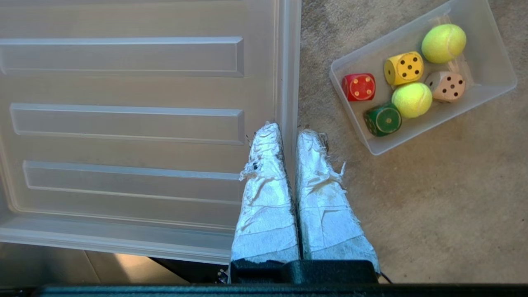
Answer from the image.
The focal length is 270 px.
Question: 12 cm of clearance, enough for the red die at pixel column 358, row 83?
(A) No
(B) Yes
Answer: (B) Yes

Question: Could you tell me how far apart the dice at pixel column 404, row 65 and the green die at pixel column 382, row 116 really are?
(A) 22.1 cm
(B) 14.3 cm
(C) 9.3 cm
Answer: (C) 9.3 cm

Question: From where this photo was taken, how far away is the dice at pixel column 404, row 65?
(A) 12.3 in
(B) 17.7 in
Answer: (B) 17.7 in

